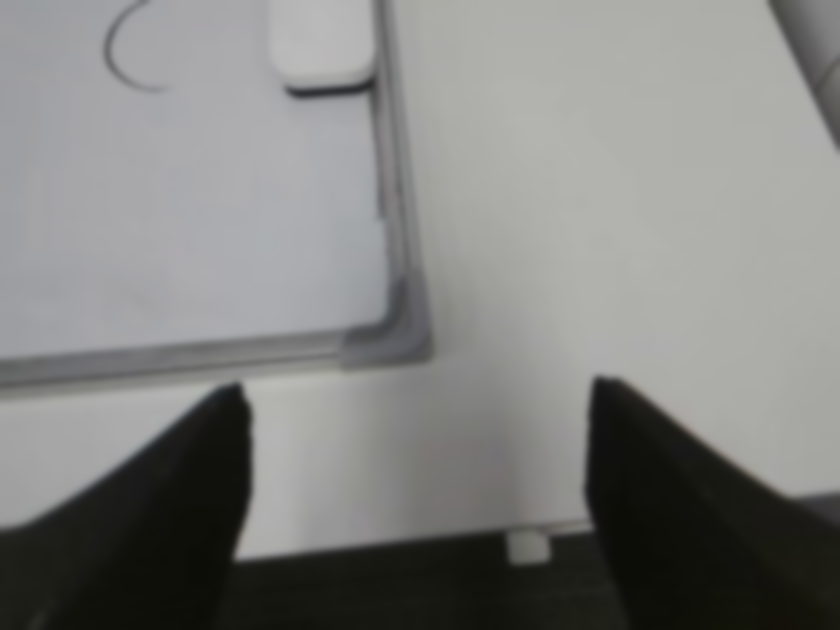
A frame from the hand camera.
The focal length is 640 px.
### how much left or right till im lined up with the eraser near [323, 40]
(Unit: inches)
Left: 1.9 inches

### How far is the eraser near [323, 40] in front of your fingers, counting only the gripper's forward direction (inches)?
~12.2 inches

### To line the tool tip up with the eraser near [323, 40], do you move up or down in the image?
Up

